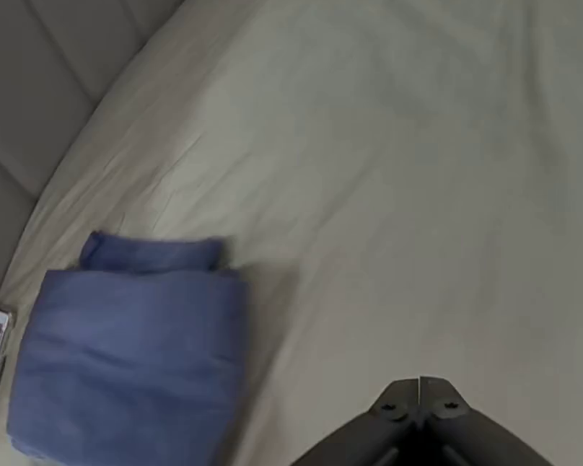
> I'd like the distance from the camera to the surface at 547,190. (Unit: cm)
27.0 cm.
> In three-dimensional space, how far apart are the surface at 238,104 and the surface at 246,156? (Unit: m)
0.083 m.
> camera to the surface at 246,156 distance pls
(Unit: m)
0.393 m.
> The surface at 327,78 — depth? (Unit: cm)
41.5 cm.
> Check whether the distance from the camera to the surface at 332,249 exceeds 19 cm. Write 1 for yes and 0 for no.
1
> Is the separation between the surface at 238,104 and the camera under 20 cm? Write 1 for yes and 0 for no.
0
